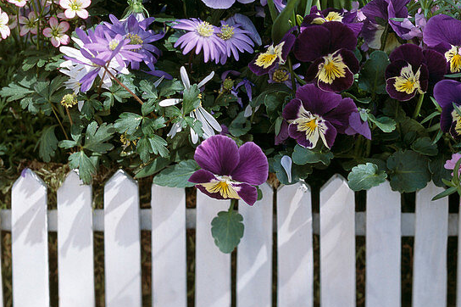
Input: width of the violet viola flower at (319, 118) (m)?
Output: 0.051 metres
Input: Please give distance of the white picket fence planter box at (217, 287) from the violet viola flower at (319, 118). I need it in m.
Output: 0.146 metres
